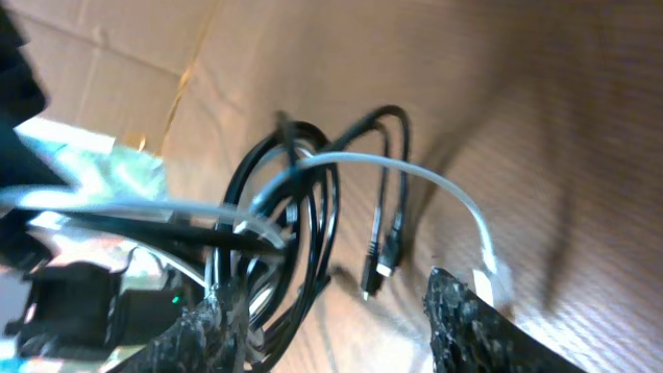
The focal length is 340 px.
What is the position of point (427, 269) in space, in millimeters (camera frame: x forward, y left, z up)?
(186, -53, -46)

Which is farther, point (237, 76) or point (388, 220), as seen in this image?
point (237, 76)

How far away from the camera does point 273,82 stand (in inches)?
15.80

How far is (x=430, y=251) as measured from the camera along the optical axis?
0.188 m

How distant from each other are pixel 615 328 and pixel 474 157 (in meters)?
0.092

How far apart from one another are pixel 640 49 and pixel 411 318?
15.9 centimetres

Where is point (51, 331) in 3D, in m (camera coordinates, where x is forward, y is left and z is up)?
(0.298, 0.250, -0.130)

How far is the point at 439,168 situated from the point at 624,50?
0.093 meters

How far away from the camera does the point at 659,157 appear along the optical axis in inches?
4.83

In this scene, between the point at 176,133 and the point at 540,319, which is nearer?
the point at 540,319

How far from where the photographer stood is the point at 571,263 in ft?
0.446

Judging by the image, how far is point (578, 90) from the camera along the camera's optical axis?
14.7cm

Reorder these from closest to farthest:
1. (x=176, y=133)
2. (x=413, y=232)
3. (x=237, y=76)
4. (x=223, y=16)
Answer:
(x=413, y=232), (x=237, y=76), (x=223, y=16), (x=176, y=133)

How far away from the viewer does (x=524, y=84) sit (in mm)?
166

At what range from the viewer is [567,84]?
0.496ft

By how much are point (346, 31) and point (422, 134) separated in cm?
14.6

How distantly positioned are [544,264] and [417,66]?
0.472 feet

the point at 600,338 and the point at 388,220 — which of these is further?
the point at 388,220

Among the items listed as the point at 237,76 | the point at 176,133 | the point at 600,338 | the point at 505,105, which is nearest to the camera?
the point at 600,338

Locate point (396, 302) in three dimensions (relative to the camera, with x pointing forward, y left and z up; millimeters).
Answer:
(198, -38, -68)

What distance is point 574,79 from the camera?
14.9 cm

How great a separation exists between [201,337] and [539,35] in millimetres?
193

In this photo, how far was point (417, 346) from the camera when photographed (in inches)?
7.14
